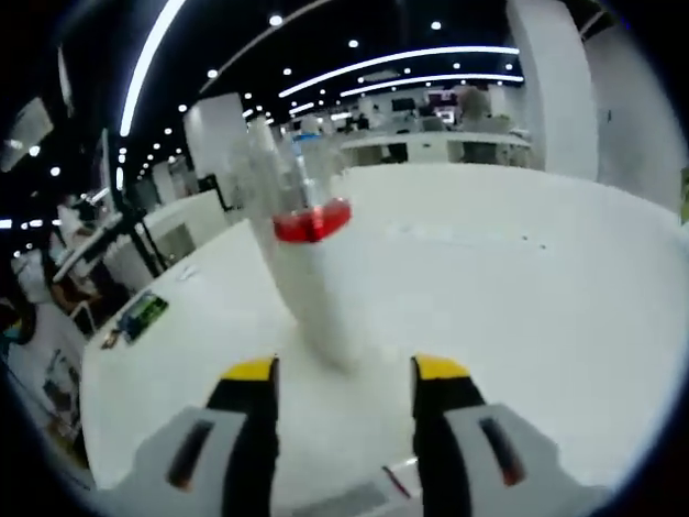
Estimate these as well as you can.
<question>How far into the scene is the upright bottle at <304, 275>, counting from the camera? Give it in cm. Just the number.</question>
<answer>12.6</answer>
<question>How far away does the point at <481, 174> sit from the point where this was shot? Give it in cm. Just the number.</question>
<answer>56.9</answer>
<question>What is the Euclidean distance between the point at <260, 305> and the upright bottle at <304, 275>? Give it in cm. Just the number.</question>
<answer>17.5</answer>
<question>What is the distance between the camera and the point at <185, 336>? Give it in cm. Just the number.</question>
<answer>24.2</answer>
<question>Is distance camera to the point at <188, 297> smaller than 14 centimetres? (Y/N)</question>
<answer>N</answer>
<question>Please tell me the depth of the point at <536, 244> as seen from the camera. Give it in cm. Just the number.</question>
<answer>24.3</answer>
